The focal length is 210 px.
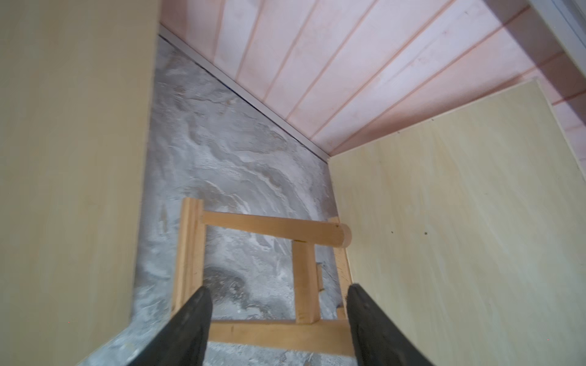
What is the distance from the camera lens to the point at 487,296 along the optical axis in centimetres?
27.0

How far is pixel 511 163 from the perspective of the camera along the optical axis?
267 mm

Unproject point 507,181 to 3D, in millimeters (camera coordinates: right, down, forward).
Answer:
(297, 1, 268)

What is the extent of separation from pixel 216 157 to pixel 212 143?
0.096 feet

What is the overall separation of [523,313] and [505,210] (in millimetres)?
116

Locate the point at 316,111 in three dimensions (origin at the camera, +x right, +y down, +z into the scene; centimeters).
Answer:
(8.0, -14.5, 45.9)

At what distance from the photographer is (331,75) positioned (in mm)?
386

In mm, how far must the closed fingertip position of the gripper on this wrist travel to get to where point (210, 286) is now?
290

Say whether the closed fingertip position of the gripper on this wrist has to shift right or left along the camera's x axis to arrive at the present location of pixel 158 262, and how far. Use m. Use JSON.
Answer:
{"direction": "left", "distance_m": 0.190}

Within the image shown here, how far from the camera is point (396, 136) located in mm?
358

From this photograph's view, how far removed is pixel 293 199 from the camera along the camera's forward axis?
17.41 inches

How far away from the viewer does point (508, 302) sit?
25.9 cm

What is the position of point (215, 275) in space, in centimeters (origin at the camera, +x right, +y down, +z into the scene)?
(-11.0, 14.8, 34.3)

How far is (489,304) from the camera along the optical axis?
0.883 feet

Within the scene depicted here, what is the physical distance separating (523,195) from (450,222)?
0.268 feet

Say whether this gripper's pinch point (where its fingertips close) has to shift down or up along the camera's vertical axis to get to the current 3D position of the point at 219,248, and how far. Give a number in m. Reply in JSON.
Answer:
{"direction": "down", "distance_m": 0.060}

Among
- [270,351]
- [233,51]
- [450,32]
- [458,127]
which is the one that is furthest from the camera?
[233,51]

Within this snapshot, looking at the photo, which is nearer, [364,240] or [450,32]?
[450,32]

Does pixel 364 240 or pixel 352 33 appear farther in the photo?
pixel 364 240

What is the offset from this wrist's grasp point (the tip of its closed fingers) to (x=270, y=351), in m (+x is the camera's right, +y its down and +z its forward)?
(-0.018, 0.218, 0.250)

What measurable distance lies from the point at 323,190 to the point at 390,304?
0.24 metres

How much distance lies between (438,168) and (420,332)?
0.24m

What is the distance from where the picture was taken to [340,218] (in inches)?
16.28

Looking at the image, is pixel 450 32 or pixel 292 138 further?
pixel 292 138

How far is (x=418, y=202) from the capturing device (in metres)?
0.33

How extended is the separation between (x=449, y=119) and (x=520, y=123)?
0.07 m

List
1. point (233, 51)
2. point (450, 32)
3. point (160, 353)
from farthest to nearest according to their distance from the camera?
point (233, 51)
point (450, 32)
point (160, 353)
